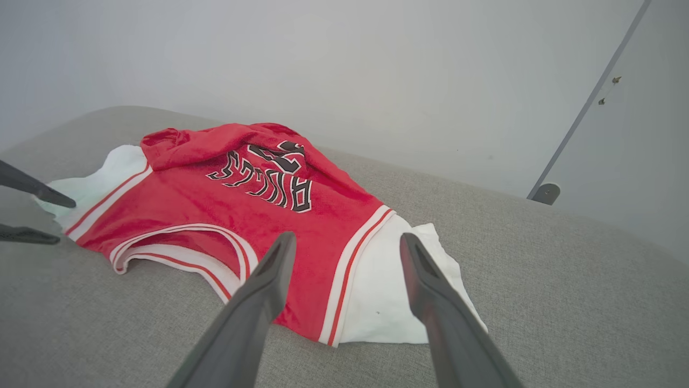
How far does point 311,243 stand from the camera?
0.264 meters

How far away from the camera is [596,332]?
0.728 ft

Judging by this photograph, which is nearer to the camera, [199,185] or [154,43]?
[199,185]

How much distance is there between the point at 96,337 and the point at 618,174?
82.8 cm

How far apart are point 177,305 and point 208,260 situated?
0.151ft

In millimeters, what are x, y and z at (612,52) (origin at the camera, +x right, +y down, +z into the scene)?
(391, -237, 364)

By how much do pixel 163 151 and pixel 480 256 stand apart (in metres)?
0.418

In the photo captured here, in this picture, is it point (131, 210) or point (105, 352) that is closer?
point (105, 352)

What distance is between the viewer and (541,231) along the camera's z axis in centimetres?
31.2

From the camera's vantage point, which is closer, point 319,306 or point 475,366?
point 475,366

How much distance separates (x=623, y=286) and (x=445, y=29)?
0.430m

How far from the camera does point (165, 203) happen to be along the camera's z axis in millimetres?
298

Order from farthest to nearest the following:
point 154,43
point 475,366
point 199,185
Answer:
1. point 154,43
2. point 199,185
3. point 475,366

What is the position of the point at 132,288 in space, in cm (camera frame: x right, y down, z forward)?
(-19.6, 6.8, 24.0)

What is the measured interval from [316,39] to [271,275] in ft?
1.847

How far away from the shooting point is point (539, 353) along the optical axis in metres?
0.207

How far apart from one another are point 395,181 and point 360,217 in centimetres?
11.5

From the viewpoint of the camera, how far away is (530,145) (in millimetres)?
484

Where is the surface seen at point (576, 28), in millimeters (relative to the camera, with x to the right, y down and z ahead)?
(336, -270, 365)

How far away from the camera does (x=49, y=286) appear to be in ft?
0.796

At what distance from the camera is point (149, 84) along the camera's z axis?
0.758m

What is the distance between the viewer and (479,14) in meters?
0.400

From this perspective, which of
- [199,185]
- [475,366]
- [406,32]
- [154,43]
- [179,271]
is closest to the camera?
[475,366]
